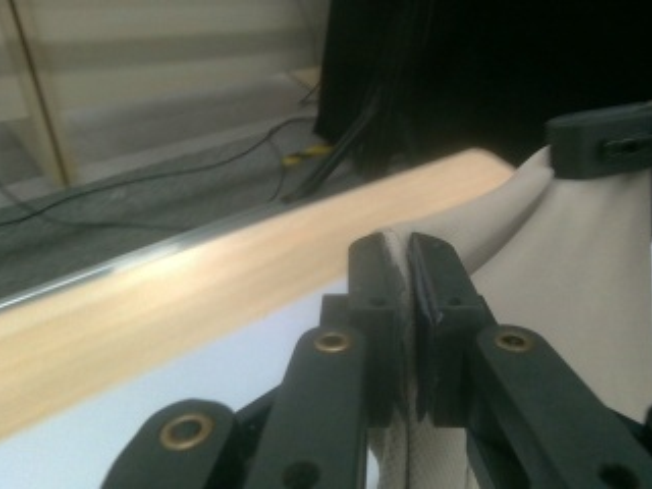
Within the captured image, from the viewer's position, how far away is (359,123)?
1.45 meters

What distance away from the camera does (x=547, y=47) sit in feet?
3.33

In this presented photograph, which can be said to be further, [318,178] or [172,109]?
[172,109]

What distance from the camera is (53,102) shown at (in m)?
1.21

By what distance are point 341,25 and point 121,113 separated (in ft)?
2.96

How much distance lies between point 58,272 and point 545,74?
1291 mm

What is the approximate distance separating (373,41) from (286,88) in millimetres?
847

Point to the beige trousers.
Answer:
(577,276)

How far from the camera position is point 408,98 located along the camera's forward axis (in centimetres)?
137.2

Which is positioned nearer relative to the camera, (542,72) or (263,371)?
(263,371)

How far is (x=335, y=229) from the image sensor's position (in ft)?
1.37

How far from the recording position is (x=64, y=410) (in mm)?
266

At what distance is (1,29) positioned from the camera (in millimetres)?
1047

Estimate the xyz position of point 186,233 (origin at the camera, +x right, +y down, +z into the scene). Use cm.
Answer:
(-39.9, -3.3, 130.3)

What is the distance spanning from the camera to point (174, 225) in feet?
4.32

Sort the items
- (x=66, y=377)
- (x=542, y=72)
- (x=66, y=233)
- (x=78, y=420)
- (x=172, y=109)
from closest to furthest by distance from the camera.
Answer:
(x=78, y=420) → (x=66, y=377) → (x=542, y=72) → (x=66, y=233) → (x=172, y=109)

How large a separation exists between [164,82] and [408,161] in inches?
31.72

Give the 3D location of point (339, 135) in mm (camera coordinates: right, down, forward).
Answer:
(50, -395, 1603)
